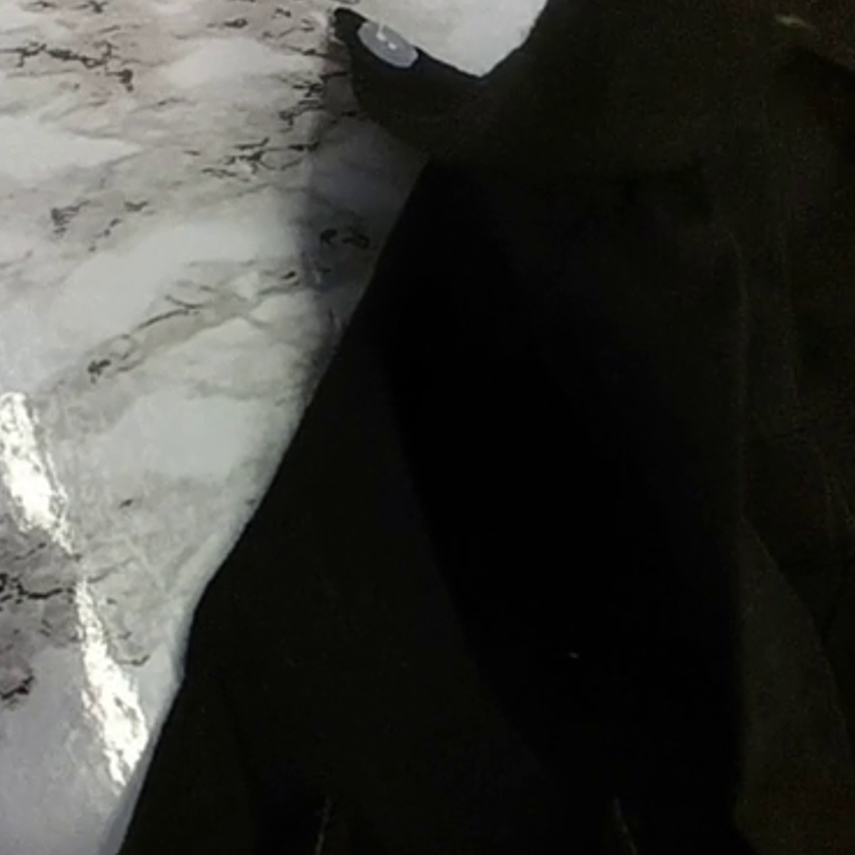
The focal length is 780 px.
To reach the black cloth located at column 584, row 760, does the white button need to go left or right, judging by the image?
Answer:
right
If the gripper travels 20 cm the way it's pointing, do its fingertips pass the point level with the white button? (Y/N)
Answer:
Y
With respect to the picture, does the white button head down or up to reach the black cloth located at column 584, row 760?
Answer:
down
